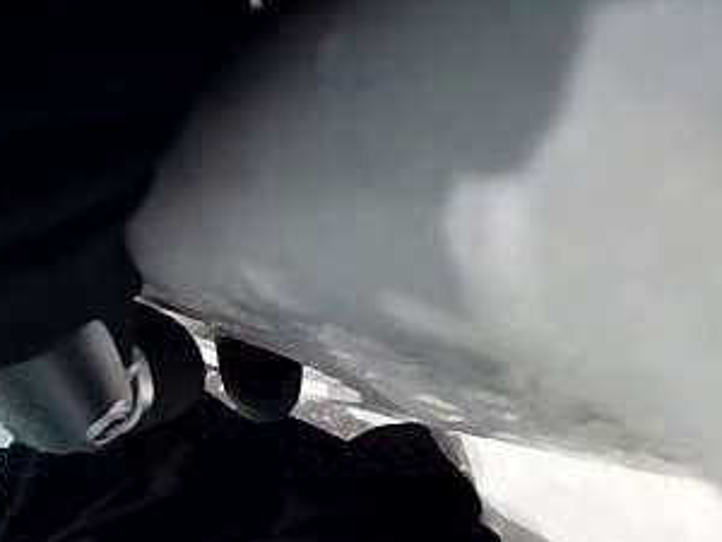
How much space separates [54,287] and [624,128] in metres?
0.06

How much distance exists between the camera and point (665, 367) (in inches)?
2.79

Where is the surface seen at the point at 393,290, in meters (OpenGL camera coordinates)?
(0.003, -0.002, -0.075)

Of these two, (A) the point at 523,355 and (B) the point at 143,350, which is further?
(B) the point at 143,350

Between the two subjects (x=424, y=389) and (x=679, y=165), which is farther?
(x=424, y=389)

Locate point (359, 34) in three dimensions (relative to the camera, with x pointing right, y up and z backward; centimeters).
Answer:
(0.0, 2.1, -6.9)

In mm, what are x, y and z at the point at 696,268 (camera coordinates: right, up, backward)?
(29, 0, -67)

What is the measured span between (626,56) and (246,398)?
3.54 inches

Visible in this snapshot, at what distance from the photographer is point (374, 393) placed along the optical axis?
0.328 ft

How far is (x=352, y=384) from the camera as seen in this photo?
10.1cm

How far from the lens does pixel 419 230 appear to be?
72 mm

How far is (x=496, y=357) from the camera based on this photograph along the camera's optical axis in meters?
0.08

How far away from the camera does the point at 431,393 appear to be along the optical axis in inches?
3.57

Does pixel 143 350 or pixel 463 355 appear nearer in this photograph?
pixel 463 355

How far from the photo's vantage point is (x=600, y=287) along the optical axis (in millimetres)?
70

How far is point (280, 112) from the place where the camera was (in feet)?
0.23

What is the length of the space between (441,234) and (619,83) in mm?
19

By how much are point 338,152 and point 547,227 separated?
0.02 m

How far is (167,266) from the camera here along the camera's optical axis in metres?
0.08

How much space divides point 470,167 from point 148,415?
0.223 ft

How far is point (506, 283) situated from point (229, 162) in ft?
0.09
